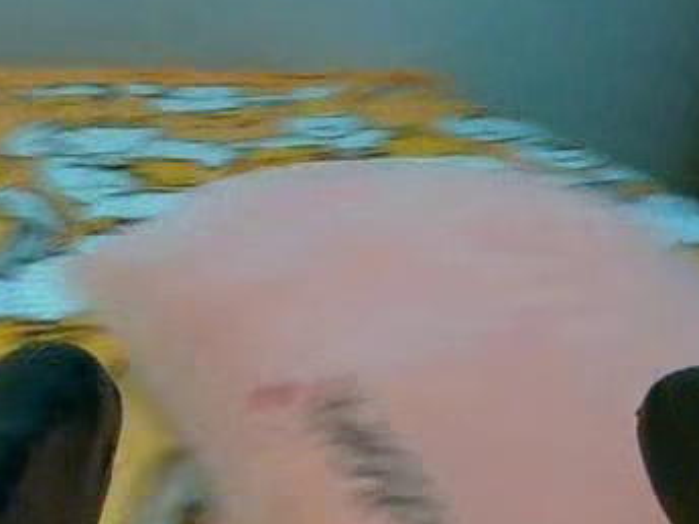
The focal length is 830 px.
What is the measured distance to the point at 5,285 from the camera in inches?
23.44

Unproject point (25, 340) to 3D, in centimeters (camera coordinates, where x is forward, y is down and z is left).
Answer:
(52.3, 5.1, 20.9)

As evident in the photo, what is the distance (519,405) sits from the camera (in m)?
0.21

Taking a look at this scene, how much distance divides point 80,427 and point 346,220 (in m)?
0.25

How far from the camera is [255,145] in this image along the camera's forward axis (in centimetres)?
99.1

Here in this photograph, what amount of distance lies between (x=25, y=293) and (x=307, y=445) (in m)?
0.43

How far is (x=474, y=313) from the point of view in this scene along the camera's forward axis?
0.25 m

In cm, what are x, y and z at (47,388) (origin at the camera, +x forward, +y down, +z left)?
(8.5, 1.3, 3.2)

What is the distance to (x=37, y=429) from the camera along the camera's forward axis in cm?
7.5

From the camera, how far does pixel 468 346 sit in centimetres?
23.8

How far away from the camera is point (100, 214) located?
756 millimetres

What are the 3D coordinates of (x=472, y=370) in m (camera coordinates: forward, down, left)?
(0.228, 0.030, -0.034)

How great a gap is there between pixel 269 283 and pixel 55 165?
64.2 cm

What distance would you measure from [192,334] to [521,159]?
720 millimetres

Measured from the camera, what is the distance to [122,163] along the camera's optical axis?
0.89 metres

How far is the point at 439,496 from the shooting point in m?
0.19
